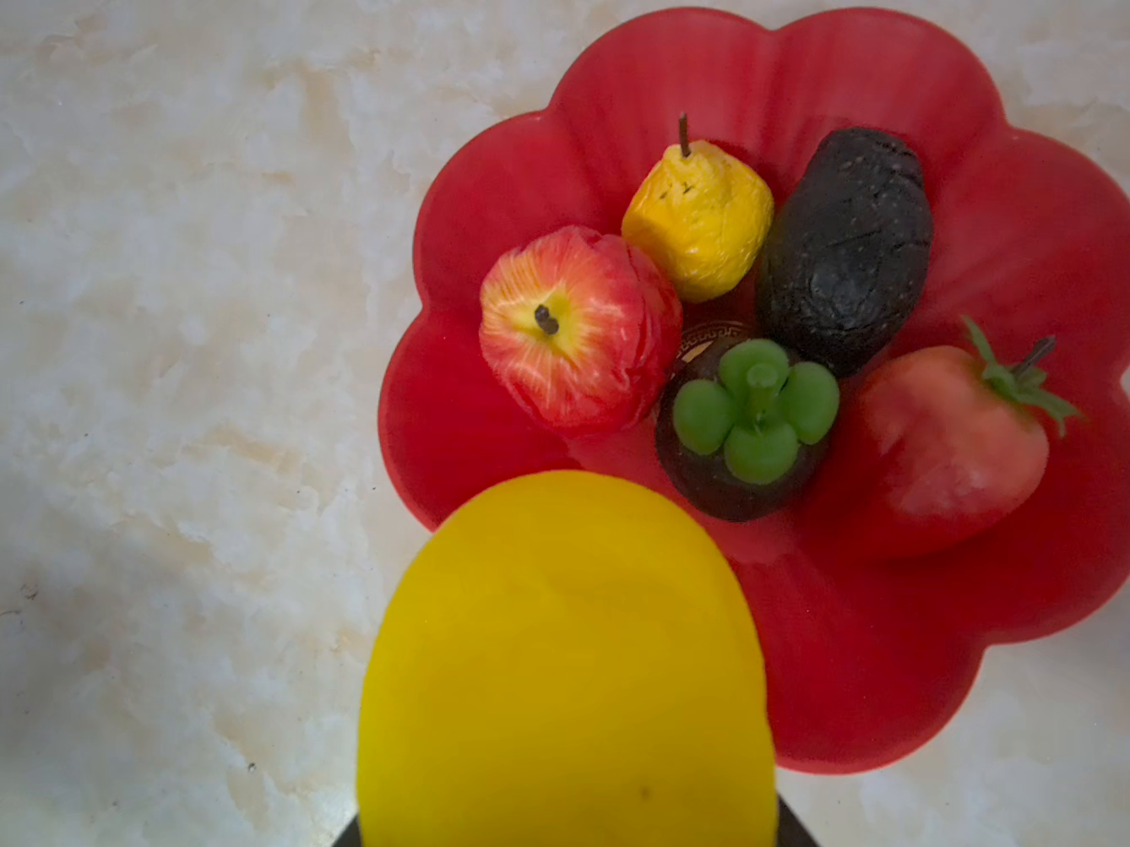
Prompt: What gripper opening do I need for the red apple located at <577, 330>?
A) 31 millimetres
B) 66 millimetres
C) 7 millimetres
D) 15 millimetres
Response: B

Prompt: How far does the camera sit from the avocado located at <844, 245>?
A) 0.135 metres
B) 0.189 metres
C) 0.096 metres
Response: B

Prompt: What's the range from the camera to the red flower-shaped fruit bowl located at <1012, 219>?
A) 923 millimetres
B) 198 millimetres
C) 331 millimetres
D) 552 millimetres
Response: B

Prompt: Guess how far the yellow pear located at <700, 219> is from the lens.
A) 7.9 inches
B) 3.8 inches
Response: A

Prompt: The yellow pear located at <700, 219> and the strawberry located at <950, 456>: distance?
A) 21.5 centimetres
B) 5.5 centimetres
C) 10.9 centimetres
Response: C

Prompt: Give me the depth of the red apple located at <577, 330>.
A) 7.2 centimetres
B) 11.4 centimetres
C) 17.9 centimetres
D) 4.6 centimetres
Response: C

